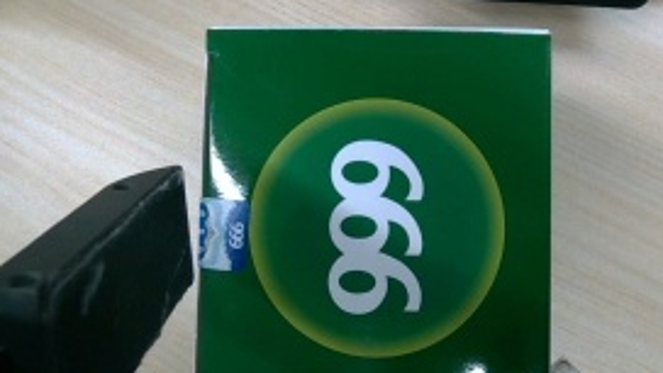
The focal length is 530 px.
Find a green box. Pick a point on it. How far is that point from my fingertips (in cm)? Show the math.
Where the fingertips would meet: pixel (423, 181), depth ≈ 11.2 cm
Green box: pixel (376, 203), depth ≈ 11.1 cm
Ahead = object depth − fingertip depth = 11.1 − 11.2 = -0.1 cm
Right of the fingertips ≈ -1.0 cm
Down from the fingertips ≈ 0.5 cm
Straight-line distance = √(ahead² + right² + down²) = √((-0.1)² + (-1.0)² + 0.5²) = 1.1 cm
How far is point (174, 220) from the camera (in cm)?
8.7
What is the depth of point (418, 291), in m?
0.110
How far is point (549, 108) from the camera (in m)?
0.113
